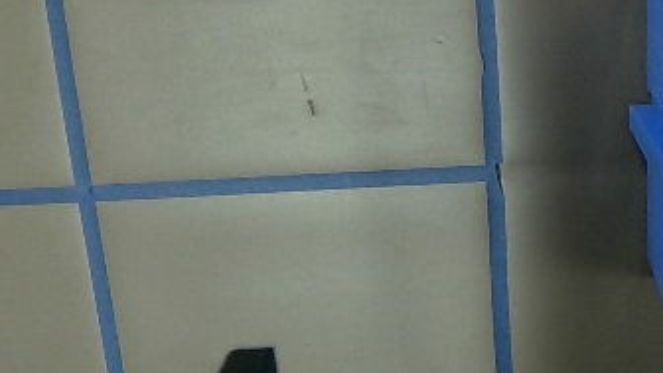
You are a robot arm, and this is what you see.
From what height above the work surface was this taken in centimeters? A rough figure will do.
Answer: 50 cm
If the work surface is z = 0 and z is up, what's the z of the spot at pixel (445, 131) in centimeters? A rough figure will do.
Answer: 0 cm
